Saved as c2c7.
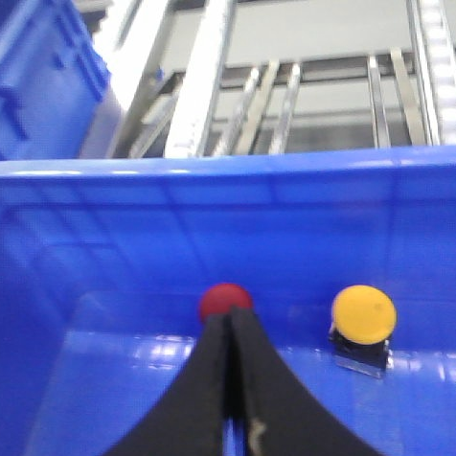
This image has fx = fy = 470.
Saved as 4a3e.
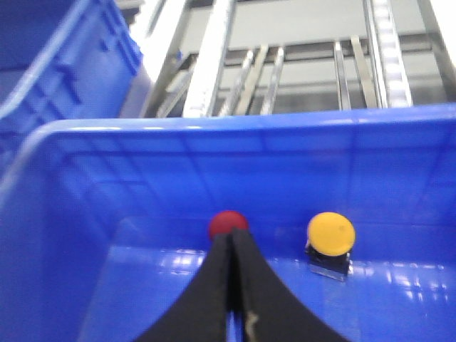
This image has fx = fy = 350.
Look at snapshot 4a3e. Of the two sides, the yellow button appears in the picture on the right.
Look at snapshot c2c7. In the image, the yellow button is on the right.
